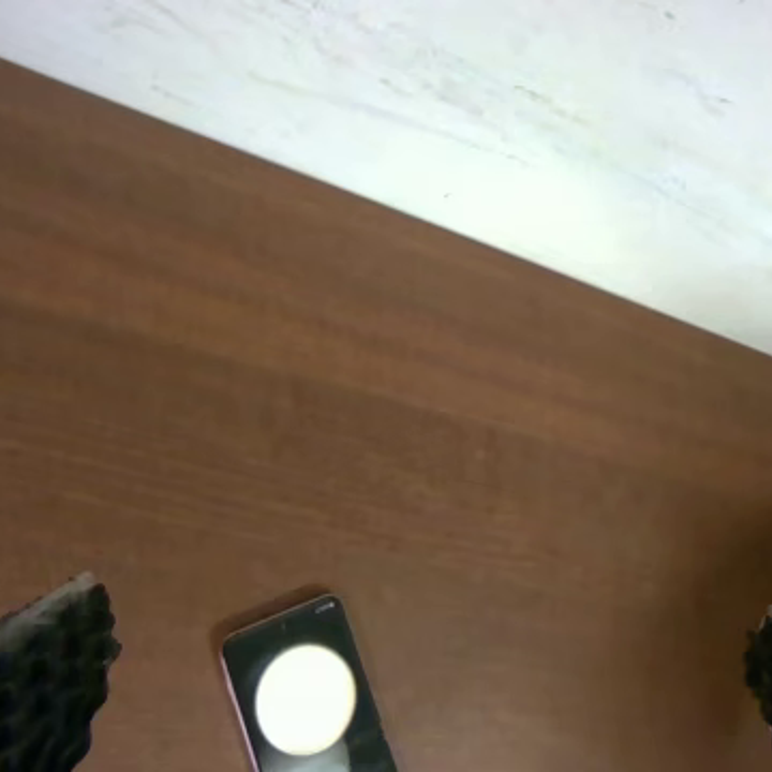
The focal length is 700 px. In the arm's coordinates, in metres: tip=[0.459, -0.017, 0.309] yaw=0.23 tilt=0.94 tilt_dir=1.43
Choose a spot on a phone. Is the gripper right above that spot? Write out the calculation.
Phone: pixel (290, 657)
Going straight down, the gripper lands at: (169, 659)
Gap right in the picture ≈ 0.063 m
Gap up in the picture ≈ 0.003 m
Picture right, in the arm's axes = (cos(yaw), sin(yaw)) = (cos(0.23), sin(0.23)) = (0.974, 0.228)
Picture up, in the arm's axes = (-sin(yaw), cos(yaw)) = (-0.228, 0.974)
Move = gap right × picture right + gap up × picture up = 0.063 × (0.974, 0.228) + 0.003 × (-0.228, 0.974) = (0.061, 0.017) m
Target = tip + move = (0.459, -0.017) + (0.061, 0.017) = (0.520, 0.000) m
Distance to move = √(0.061² + 0.017²) = 0.063 m
Lined up (within 0.02 m)? 0.063 ≥ 0.02, so no
